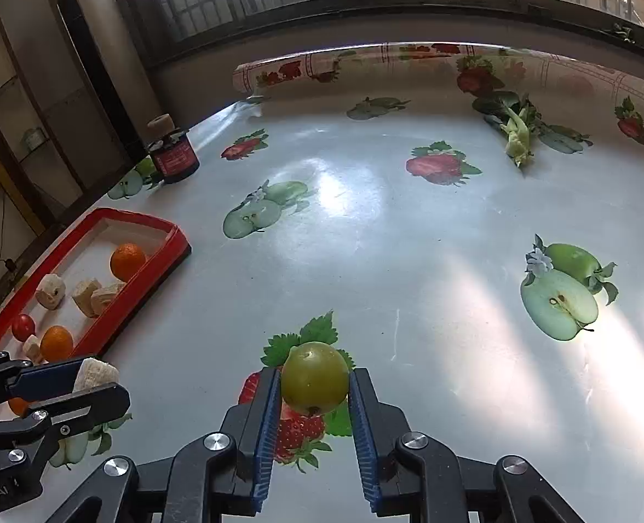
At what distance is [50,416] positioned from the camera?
9.8cm

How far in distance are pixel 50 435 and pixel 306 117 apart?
0.491 m

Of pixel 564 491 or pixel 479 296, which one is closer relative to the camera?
pixel 564 491

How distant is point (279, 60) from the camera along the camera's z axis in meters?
0.494

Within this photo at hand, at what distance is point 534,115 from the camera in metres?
0.333

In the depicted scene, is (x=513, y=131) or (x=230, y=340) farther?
(x=513, y=131)

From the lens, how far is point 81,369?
13.6 cm

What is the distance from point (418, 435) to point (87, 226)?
45.3cm

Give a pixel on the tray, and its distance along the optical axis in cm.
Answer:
(172, 248), 27.5 cm

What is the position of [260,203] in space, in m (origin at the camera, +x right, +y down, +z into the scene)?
(-0.061, -0.059, 0.329)

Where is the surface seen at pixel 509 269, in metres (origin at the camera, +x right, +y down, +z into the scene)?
(0.130, 0.003, 0.208)

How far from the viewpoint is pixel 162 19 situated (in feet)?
5.094

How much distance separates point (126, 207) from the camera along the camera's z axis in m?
0.410

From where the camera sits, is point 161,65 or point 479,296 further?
point 161,65

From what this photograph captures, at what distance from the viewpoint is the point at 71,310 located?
280 mm

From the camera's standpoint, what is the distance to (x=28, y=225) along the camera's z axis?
4.927 ft

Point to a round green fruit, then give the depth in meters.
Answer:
[316, 378], 0.113 meters

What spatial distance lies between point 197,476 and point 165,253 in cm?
23.9

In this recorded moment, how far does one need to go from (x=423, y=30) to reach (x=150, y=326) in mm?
1277
